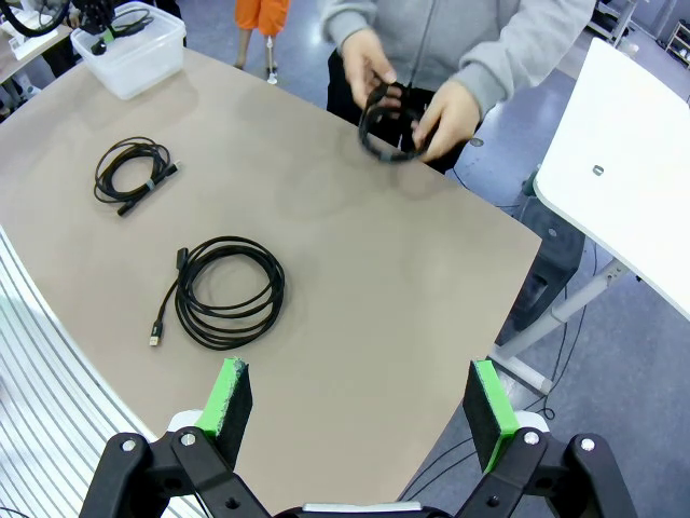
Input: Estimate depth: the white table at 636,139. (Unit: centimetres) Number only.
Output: 82.4
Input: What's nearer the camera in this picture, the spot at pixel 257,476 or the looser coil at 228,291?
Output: spot at pixel 257,476
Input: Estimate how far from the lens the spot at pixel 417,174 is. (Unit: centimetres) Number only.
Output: 65.0
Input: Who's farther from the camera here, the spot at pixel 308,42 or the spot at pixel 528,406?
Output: spot at pixel 308,42
